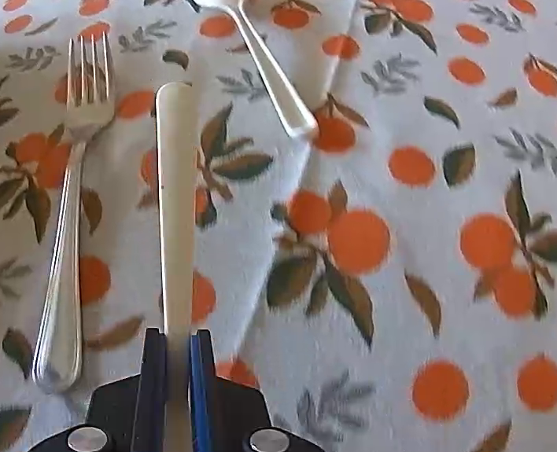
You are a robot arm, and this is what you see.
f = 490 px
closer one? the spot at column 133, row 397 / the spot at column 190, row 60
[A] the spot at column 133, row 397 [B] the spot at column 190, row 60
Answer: A
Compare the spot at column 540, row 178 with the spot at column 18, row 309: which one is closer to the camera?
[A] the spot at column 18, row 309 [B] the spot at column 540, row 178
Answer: A
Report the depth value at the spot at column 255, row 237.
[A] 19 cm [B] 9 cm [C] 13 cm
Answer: A
